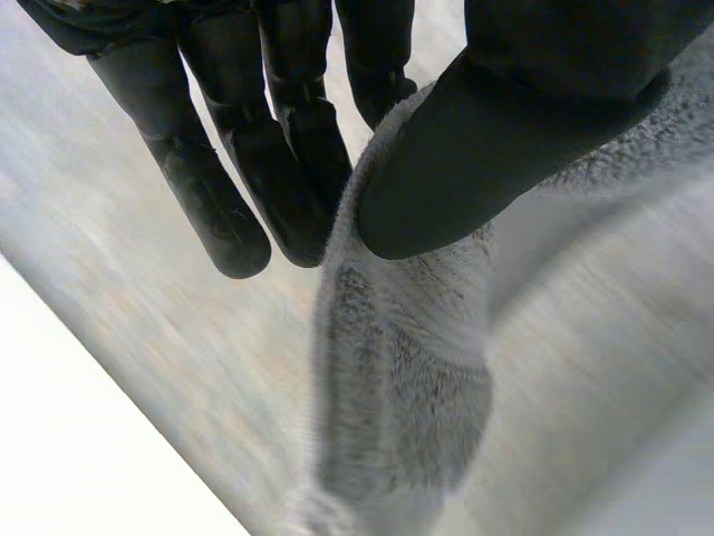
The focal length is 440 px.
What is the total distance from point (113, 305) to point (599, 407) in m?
0.67

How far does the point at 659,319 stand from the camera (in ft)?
1.83

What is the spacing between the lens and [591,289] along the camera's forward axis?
0.57 metres

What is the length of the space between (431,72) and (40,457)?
0.74 metres

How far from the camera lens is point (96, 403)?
0.59 meters

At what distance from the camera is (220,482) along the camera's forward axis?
1.911 feet

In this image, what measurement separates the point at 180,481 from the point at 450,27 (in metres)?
0.72

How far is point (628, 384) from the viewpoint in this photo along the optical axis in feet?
1.82

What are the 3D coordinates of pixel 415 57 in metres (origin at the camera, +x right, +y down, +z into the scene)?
(0.080, -0.300, 0.609)

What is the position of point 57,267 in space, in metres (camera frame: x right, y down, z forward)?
(-0.430, -0.006, 0.621)

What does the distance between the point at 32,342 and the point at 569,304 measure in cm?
72.4

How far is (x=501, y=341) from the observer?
571 mm

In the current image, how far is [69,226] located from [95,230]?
0.04 metres

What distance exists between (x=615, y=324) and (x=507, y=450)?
215 millimetres

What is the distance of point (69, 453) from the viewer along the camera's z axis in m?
0.58

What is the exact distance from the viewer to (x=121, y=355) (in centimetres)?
60.6

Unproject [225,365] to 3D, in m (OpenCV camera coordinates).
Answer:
(-0.179, 0.128, 0.594)

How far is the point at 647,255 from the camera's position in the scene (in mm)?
566
